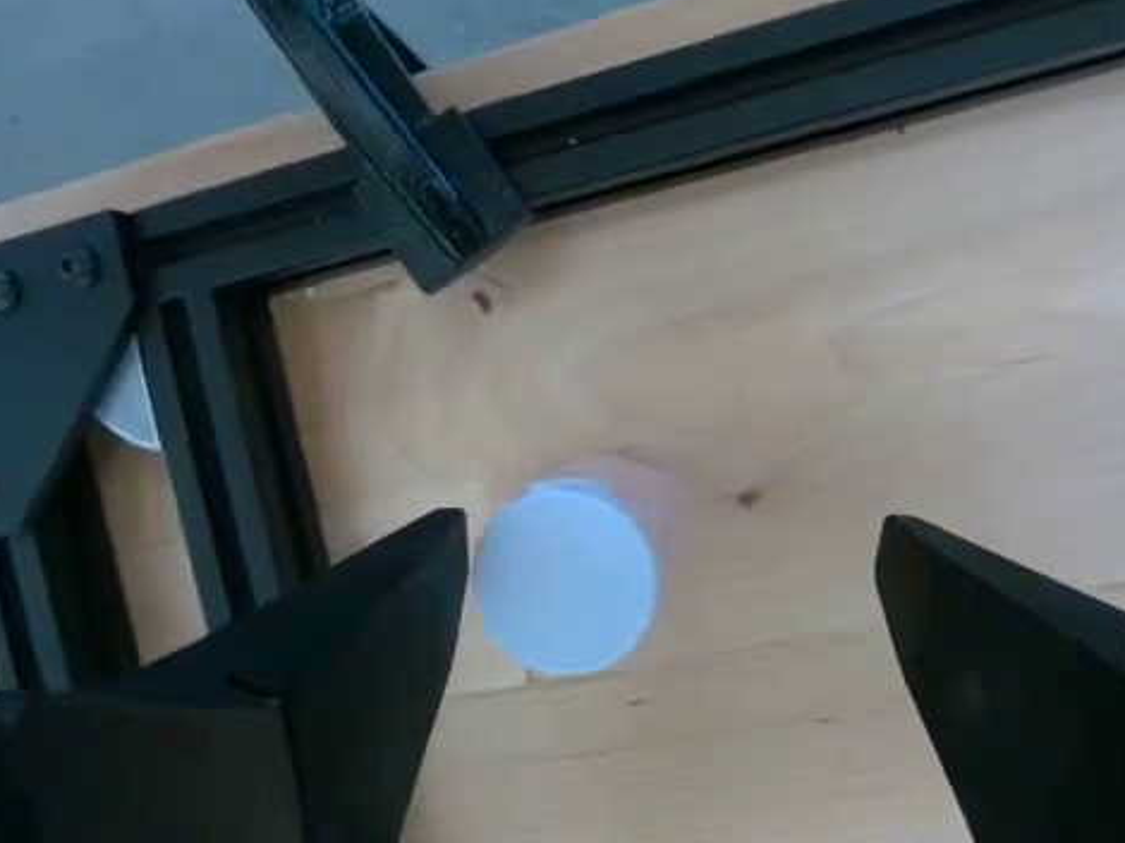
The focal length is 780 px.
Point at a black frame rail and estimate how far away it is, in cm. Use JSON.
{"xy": [10, 319], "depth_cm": 16.1}
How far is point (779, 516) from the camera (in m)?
0.161
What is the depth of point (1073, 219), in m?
0.148
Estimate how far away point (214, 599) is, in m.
0.162
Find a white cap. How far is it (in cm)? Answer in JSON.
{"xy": [568, 559], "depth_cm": 10.4}
